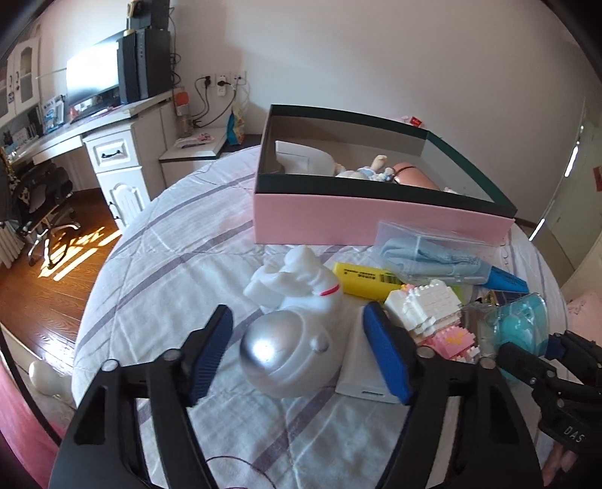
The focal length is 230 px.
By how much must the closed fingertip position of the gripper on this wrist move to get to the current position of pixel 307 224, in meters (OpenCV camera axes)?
(0.009, -0.051, 0.036)

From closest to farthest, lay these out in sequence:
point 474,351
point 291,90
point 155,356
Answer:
point 474,351 → point 155,356 → point 291,90

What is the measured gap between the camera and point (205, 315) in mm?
127

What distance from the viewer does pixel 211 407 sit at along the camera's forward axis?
0.294 feet

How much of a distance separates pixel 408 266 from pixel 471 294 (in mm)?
85

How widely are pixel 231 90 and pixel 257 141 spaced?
34.2cm

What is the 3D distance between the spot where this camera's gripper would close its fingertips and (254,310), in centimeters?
2.5

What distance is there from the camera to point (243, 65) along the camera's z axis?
925 mm

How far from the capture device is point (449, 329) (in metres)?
0.088

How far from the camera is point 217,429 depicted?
3.22 inches

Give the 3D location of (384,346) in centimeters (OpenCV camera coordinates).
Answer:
(3.6, 4.1, 8.4)

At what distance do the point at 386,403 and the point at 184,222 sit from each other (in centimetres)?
19.8

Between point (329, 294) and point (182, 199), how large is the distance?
177 mm

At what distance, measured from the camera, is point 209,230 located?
178 mm

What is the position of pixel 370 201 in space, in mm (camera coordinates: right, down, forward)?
(52, -32, 155)

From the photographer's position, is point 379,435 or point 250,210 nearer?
point 379,435

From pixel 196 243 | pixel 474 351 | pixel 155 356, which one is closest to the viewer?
pixel 474 351

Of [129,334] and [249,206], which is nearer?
[129,334]

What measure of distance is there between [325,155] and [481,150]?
187.8cm

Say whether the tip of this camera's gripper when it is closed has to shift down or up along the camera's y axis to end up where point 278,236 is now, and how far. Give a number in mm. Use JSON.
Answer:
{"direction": "up", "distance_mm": 43}

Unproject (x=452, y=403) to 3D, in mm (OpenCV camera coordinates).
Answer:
(95, 95, 92)

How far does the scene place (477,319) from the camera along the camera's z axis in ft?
0.389

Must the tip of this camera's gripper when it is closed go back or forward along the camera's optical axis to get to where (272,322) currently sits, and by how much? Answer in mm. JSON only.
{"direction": "back", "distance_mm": 39}

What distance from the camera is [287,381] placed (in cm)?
7.9

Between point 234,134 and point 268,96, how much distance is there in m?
0.303

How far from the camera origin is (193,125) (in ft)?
3.647

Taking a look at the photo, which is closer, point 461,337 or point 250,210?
point 461,337
